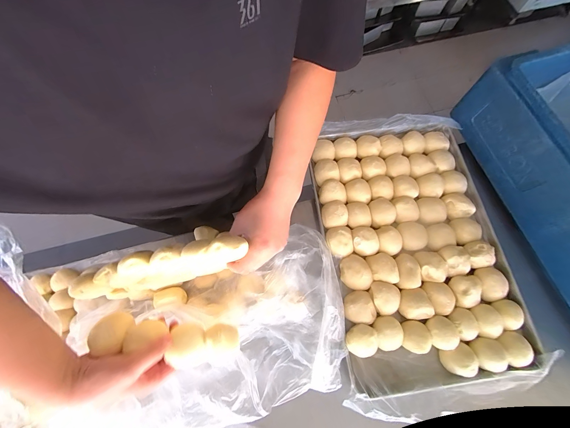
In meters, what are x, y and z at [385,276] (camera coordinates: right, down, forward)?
(0.218, 0.136, 0.540)

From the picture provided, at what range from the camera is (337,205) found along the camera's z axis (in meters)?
0.59

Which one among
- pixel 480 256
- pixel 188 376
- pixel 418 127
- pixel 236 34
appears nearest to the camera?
pixel 236 34

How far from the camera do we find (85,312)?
19.43 inches

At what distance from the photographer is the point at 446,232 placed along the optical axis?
22.89 inches

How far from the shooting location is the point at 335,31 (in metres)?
0.29

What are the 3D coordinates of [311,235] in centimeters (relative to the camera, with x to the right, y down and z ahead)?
(5.8, 4.7, 53.5)

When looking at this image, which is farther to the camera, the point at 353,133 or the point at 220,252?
the point at 353,133

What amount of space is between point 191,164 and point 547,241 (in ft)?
2.45

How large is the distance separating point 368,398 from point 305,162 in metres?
0.45

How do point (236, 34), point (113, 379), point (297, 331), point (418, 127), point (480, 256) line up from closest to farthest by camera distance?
1. point (236, 34)
2. point (113, 379)
3. point (297, 331)
4. point (480, 256)
5. point (418, 127)

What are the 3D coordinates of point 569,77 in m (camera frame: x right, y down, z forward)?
(0.707, -0.338, 0.616)

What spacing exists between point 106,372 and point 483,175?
87.2 centimetres

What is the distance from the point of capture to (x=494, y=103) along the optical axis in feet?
1.88

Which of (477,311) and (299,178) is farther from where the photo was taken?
(477,311)

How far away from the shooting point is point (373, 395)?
0.46m

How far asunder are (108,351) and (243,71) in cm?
41.5

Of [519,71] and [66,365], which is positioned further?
[519,71]

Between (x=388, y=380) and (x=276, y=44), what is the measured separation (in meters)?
0.60

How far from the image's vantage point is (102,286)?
1.291 feet

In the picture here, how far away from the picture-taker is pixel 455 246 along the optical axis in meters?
0.56

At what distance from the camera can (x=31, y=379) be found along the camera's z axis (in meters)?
0.28

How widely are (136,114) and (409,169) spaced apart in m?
0.62
